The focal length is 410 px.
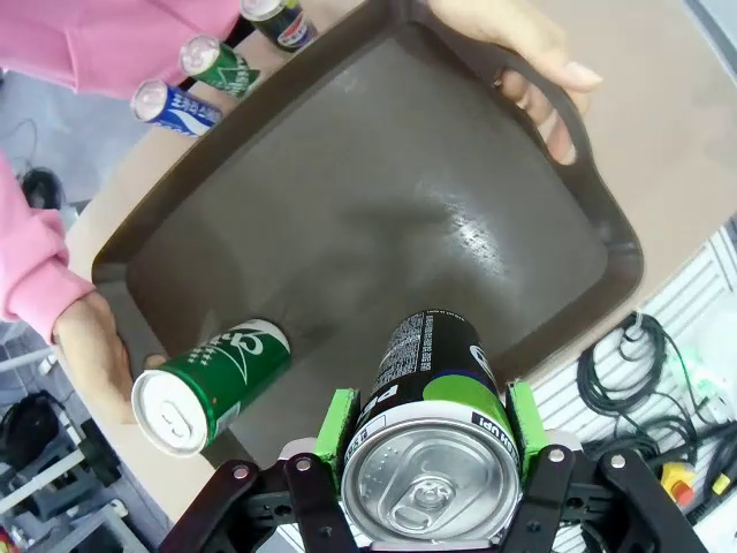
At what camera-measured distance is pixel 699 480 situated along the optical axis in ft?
2.055

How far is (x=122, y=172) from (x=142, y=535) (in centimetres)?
222.1

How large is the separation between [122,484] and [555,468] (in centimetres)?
237.4

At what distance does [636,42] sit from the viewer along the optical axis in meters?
0.403

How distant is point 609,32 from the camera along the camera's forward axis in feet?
1.337

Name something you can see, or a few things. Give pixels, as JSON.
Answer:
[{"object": "tray", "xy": [380, 186]}]

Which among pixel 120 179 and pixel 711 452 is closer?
pixel 120 179

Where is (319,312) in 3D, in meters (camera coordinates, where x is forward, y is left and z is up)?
(0.377, 0.050, -0.016)

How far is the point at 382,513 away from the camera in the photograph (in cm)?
11.1

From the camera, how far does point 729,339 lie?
520 millimetres

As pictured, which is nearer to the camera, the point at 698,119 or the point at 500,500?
the point at 500,500

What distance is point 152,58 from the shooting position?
1.693 feet

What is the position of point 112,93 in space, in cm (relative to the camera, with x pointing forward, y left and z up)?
(53.5, 43.1, 33.2)

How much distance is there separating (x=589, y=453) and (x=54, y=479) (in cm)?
245.7

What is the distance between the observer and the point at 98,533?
1.626 m

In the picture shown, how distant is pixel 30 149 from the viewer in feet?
5.024

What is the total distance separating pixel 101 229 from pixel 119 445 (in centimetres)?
38.0

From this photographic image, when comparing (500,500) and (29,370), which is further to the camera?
(29,370)
